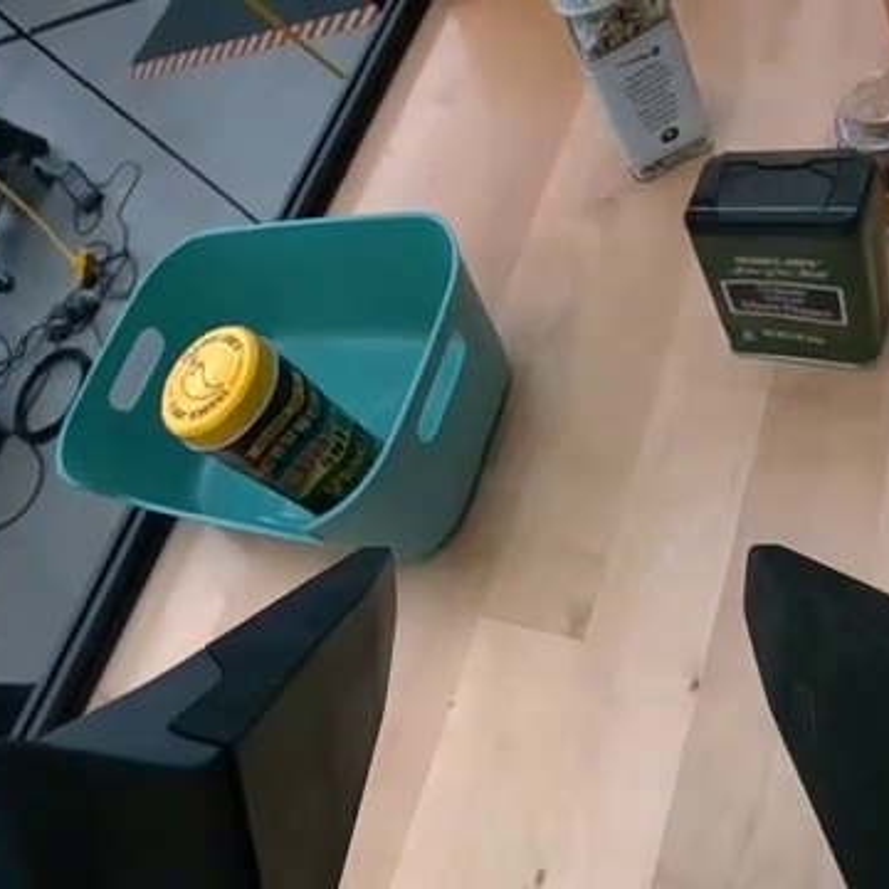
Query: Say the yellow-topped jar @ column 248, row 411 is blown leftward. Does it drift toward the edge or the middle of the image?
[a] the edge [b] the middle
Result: [a]
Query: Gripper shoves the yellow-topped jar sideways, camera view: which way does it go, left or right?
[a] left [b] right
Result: [a]
